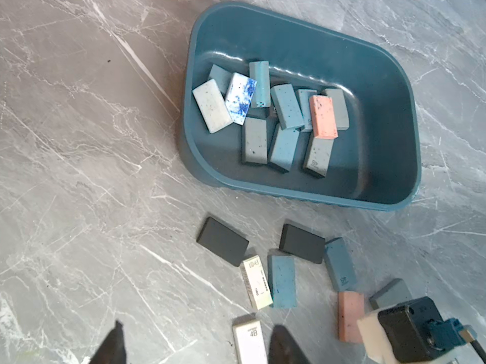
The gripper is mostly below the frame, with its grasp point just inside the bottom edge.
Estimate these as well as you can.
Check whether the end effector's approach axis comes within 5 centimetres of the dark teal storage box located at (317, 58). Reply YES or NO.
NO

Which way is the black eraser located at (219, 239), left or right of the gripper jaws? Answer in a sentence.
From the hand's current position, the black eraser located at (219, 239) is to the right.

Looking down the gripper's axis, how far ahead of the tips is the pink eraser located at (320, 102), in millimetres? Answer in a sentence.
The axial distance from the jaws to the pink eraser located at (320, 102) is 290 millimetres.

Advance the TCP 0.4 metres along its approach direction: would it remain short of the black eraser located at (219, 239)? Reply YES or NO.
NO

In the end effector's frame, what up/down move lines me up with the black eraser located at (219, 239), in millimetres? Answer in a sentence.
The gripper's vertical error to the black eraser located at (219, 239), expressed in its own frame, is 119 millimetres down.

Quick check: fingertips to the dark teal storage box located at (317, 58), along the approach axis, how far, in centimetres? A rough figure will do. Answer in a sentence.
The approach-axis offset between the TCP and the dark teal storage box located at (317, 58) is 31 centimetres.

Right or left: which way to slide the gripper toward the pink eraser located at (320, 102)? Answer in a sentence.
The side of the gripper that the pink eraser located at (320, 102) is on is the right.

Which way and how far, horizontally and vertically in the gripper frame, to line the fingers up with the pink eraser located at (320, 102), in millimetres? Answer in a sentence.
In the tool frame, pointing the fingers straight at the pink eraser located at (320, 102) calls for a shift of 130 millimetres right and 32 millimetres down.

